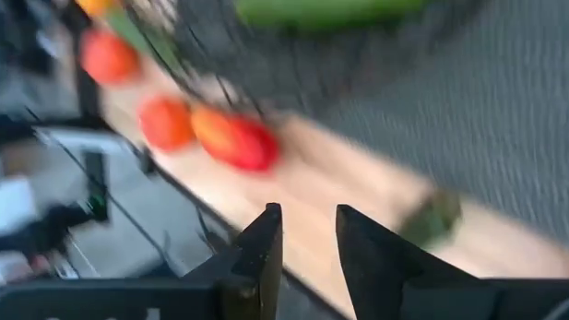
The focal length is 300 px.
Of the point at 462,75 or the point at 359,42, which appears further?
the point at 359,42

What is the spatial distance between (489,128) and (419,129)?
0.158 feet

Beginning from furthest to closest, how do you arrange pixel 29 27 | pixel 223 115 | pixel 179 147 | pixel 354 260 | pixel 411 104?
pixel 29 27 → pixel 179 147 → pixel 223 115 → pixel 411 104 → pixel 354 260

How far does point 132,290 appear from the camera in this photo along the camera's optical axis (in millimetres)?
34

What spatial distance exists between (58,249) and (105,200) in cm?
13.7

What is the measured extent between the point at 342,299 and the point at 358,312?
0.291 meters

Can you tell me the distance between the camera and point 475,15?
203mm

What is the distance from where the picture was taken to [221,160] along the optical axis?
13.02 inches

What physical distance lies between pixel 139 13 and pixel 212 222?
1.058ft

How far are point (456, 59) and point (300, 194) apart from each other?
19.9 cm

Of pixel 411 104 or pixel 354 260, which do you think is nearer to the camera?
pixel 354 260

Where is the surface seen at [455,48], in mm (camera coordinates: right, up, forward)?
(123, 81, 215)

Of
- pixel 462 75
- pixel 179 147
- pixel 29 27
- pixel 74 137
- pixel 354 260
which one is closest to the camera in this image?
pixel 354 260

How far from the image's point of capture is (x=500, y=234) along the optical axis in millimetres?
230

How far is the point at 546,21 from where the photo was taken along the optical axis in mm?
184

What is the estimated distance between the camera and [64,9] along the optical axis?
486mm

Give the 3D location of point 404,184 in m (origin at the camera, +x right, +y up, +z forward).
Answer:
(0.107, -0.022, 0.266)

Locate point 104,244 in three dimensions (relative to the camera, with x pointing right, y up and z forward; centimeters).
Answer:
(-209.3, -98.9, 345.0)

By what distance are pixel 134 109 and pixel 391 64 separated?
45.0 cm

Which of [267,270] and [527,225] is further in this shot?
[527,225]

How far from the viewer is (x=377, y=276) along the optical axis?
7.1 cm

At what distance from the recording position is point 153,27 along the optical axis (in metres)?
0.404

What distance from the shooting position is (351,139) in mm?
285
